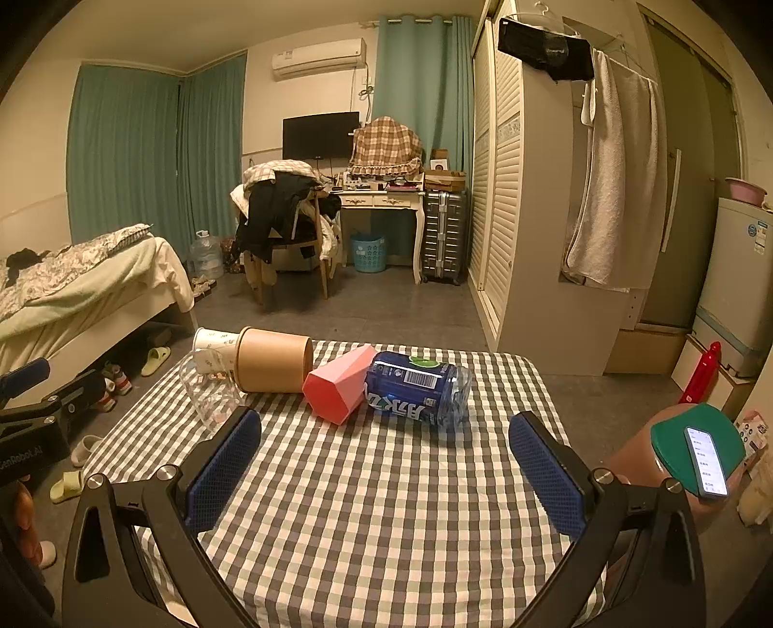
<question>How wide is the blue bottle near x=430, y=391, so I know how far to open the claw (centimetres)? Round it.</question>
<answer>around 7 cm</answer>
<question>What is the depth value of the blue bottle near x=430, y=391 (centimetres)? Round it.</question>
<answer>around 30 cm</answer>
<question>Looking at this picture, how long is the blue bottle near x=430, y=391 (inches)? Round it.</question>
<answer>around 5 in</answer>
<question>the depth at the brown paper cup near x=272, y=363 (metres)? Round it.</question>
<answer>around 0.34 m</answer>
